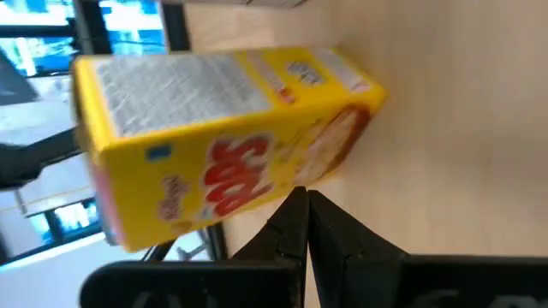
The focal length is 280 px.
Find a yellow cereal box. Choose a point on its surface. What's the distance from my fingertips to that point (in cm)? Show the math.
Where the fingertips would meet: pixel (306, 201), depth ≈ 10.9 cm
Yellow cereal box: pixel (216, 128), depth ≈ 9.6 cm
Forward = object depth - fingertip depth = 9.6 - 10.9 = -1.3 cm
Right of the fingertips ≈ -3.3 cm
Down from the fingertips ≈ -2.7 cm
Distance = √(forward² + right² + down²) = √((-1.3)² + (-3.3)² + (-2.7)²) = 4.5 cm
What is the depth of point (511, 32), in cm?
9.3
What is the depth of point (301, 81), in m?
0.126
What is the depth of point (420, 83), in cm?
12.2
